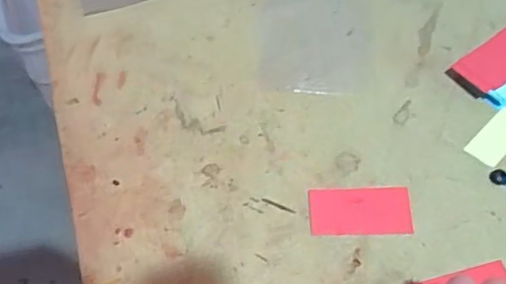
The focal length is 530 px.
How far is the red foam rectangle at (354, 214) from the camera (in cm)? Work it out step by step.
Edges: (308, 213), (411, 210)
Actual size ~ 6.1 cm
Size in pixels = sqrt((411 - 308)**2 + (213 - 210)**2) = 103 px
Distance = focal length * actual size / size in pixels = 530 * 6.1 / 103 = 31.4 cm
